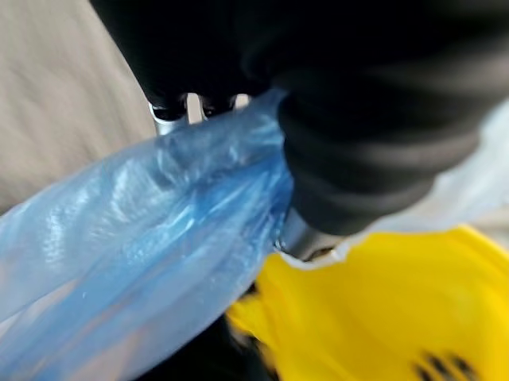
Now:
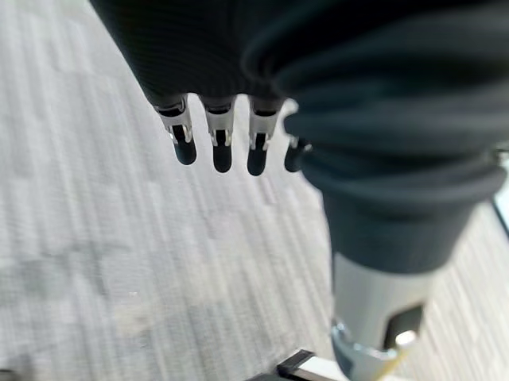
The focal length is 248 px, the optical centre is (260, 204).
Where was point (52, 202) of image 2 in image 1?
out of view
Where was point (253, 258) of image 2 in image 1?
[105, 135]
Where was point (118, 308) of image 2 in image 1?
out of view
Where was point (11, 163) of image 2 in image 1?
out of view
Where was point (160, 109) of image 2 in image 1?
on the gripper
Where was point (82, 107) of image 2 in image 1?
out of view
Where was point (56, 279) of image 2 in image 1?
out of view
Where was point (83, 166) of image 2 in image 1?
out of view
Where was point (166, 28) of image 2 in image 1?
on the gripper
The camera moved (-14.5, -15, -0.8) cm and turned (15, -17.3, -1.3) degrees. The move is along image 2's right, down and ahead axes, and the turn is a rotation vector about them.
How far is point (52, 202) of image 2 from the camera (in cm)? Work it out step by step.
In image 1: out of view, so can't triangulate
Estimated depth: about 48.8 cm
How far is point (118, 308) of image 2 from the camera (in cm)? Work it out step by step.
In image 1: out of view, so can't triangulate
Estimated depth: about 49.4 cm
